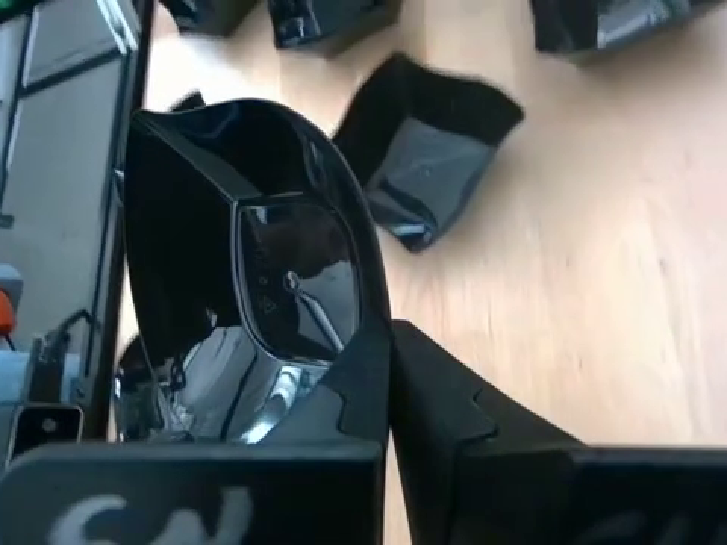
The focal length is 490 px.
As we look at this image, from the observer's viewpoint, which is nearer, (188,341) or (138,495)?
(138,495)

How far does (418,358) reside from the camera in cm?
8.6

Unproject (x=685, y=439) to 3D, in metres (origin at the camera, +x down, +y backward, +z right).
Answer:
(0.068, -0.204, 0.130)

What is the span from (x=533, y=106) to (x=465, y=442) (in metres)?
0.246

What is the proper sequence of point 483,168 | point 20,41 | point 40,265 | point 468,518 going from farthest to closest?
point 20,41 > point 40,265 > point 483,168 > point 468,518

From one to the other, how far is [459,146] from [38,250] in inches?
77.04

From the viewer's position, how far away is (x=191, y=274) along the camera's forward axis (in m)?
0.136

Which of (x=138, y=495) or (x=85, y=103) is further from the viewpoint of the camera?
(x=85, y=103)

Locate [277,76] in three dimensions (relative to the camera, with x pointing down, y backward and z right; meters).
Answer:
(-0.139, -0.347, -0.061)

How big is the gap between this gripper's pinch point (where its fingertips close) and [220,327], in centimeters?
5.1

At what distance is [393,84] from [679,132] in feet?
0.465

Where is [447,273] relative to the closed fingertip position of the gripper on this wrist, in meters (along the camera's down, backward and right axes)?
(-0.018, -0.150, 0.039)

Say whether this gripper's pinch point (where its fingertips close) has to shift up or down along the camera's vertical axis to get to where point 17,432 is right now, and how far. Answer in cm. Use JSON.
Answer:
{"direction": "down", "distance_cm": 7.1}

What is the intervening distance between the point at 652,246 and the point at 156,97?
1.208 feet

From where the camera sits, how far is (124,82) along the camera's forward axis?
1.366 feet

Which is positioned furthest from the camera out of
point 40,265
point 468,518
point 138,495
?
point 40,265

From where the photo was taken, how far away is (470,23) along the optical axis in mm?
296

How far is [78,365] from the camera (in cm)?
32.0

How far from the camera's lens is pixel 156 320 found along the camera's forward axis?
0.458ft

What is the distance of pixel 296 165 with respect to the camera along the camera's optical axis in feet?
0.406

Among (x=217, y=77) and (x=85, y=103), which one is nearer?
(x=217, y=77)

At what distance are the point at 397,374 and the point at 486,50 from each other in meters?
0.255

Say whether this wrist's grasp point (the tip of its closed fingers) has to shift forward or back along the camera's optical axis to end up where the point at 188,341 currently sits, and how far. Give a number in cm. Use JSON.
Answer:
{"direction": "forward", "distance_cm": 2.9}

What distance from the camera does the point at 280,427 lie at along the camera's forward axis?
6.2cm

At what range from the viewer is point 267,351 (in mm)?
128

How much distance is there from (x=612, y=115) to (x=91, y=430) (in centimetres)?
34.9

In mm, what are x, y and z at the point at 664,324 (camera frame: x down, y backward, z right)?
(23, -218, 129)
